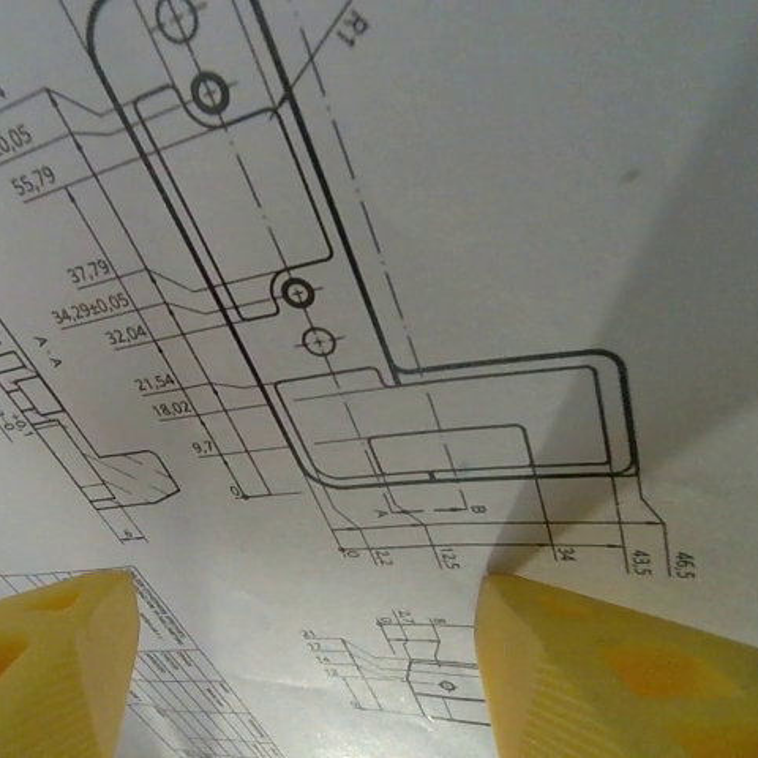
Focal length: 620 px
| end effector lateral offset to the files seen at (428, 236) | 12 millimeters right. |
